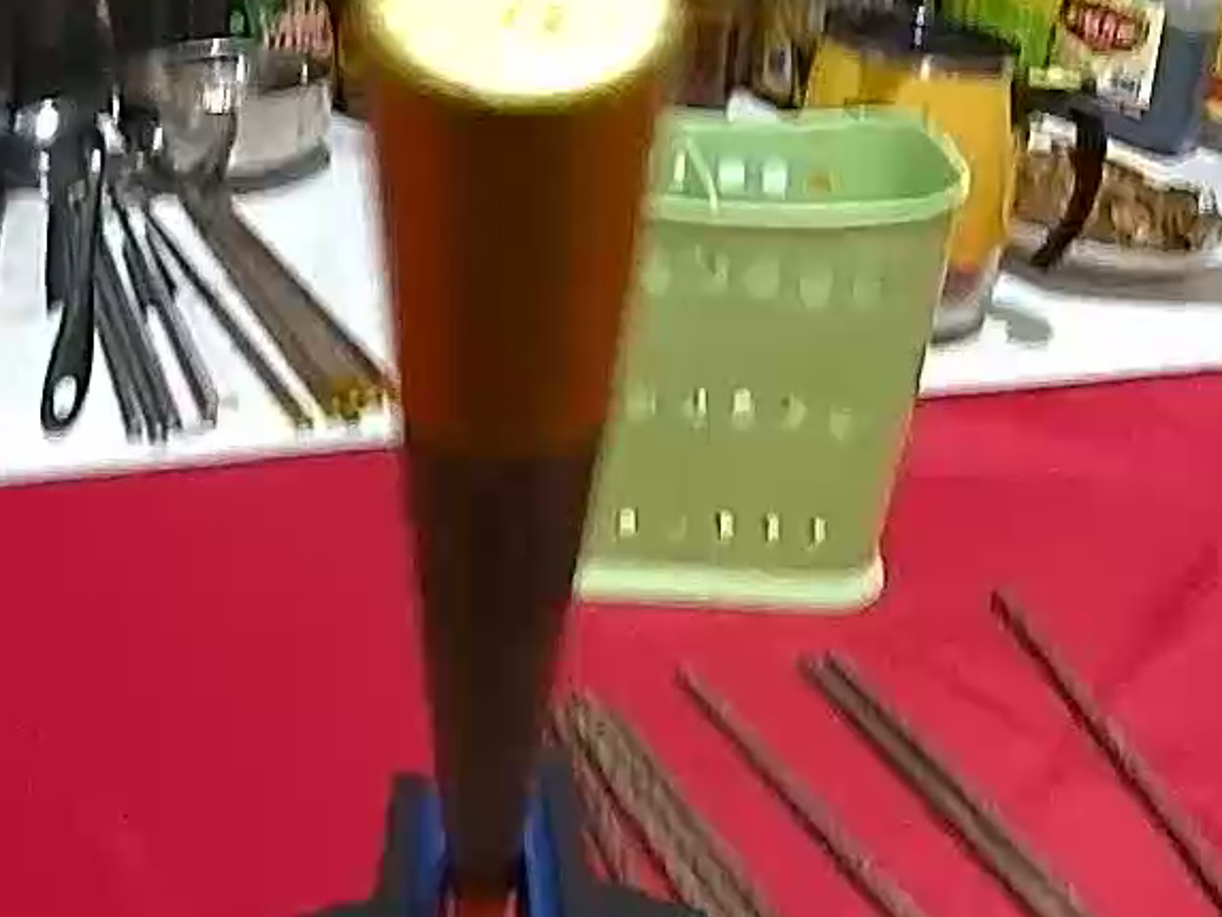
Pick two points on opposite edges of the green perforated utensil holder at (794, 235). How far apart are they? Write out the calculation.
Actual size ≈ 15.7 cm
Edges: (729, 604), (821, 114)
Size in pixels = √((821 - 729)² + (604 - 114)²) = 499 px
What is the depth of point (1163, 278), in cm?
64.7
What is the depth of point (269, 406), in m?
0.488
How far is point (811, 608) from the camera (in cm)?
39.3
